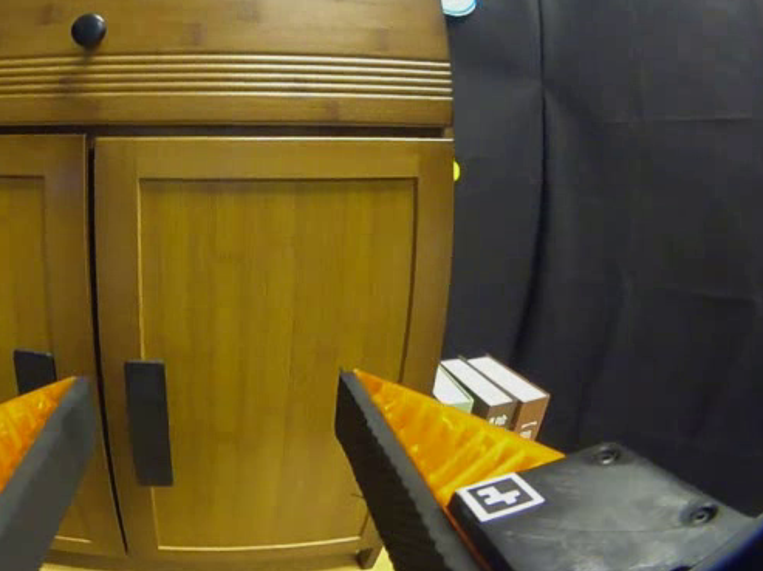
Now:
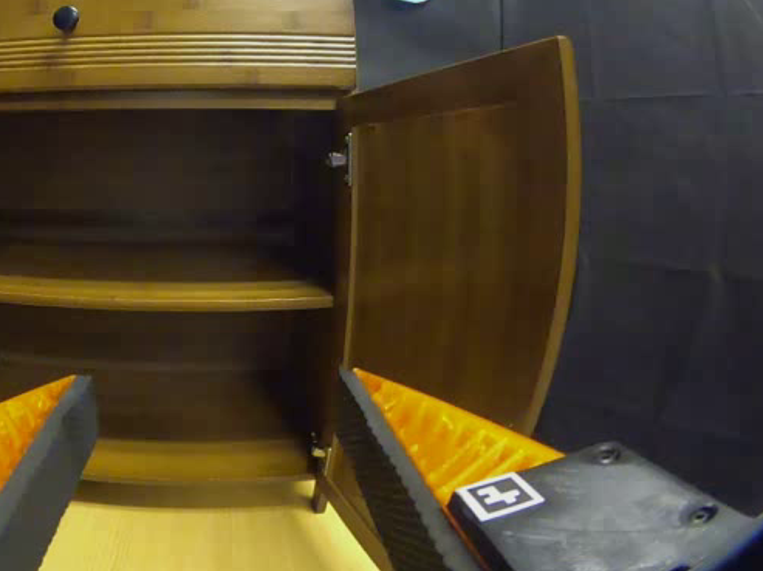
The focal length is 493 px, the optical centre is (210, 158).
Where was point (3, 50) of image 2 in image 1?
[7, 70]
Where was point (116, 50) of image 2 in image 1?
[155, 73]
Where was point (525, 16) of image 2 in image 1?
[566, 32]
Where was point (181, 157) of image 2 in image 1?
hidden
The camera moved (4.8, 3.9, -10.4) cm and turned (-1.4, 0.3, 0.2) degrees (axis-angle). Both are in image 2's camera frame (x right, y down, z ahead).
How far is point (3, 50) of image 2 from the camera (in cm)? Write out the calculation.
Match in image 1: (7, 70)
Lens distortion: too large to triangulate
Depth ≈ 45.1 cm
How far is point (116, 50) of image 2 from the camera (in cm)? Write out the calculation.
Match in image 1: (155, 73)
Lens distortion: too large to triangulate
Depth ≈ 45.8 cm
